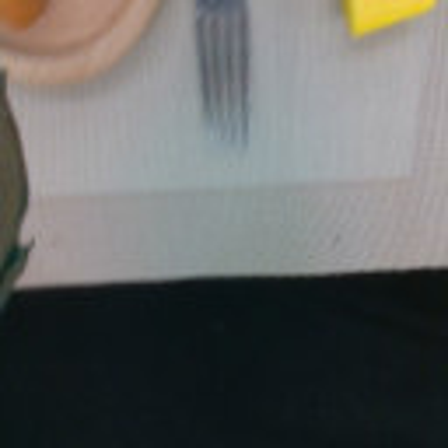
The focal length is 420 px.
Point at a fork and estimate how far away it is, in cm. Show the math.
Pixel: (222, 71)
Endpoints: (201, 73), (246, 73)
Apparent size = 246 - 201 = 45 px
Actual size: about 2.4 cm
Depth = focal length * actual size / apparent size = 420 * 2.4 / 45 = 22.4 cm
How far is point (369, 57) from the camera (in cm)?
22.7
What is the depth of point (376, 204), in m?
0.258
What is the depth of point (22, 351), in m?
0.296
